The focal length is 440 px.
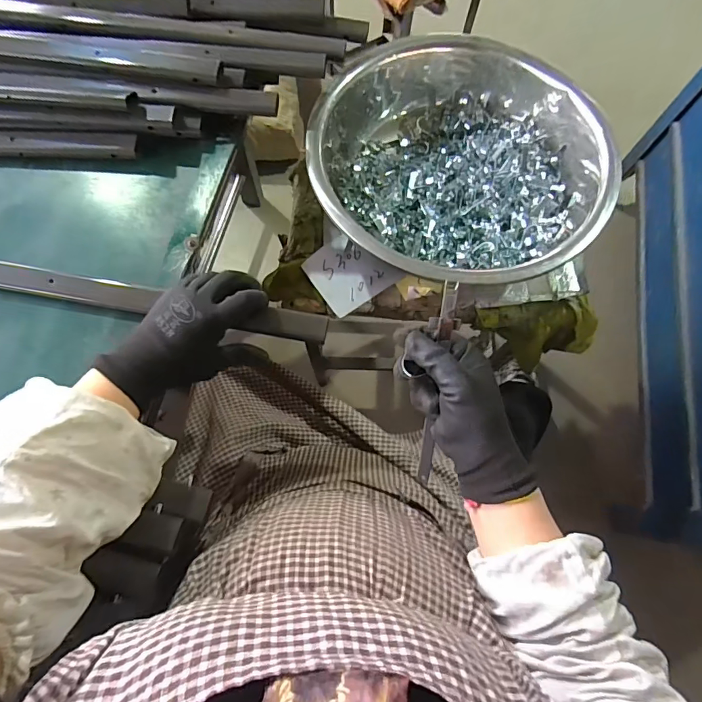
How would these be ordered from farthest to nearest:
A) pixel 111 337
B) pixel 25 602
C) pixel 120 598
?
pixel 111 337
pixel 120 598
pixel 25 602

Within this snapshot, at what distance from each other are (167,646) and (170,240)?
39.6 cm

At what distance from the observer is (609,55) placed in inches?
73.26

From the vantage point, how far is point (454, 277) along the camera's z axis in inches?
18.89

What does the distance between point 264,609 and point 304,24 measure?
65.5 centimetres

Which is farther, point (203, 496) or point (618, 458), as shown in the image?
point (618, 458)

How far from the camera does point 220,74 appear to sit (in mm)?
490

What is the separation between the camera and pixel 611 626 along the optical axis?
304mm

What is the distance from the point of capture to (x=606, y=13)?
1.844 metres

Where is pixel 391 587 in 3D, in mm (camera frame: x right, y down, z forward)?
(30, 174, 321)

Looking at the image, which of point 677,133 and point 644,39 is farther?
point 644,39

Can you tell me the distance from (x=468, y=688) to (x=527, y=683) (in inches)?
2.25

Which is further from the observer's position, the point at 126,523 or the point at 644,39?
the point at 644,39

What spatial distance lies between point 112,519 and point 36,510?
0.052 metres

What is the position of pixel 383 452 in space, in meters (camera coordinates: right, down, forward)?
(0.042, 0.130, 0.563)

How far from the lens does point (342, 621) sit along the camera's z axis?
20.9cm

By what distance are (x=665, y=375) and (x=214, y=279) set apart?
97.8 centimetres

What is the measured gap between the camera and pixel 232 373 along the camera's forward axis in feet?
2.108

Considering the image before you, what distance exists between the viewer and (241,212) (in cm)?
130.2

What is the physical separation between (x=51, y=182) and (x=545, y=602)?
0.632 metres

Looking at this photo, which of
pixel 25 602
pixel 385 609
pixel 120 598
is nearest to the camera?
pixel 385 609

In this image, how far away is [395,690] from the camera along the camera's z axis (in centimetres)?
16.1

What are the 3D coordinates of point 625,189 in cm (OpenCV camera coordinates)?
(79.7, -46.9, 126.4)
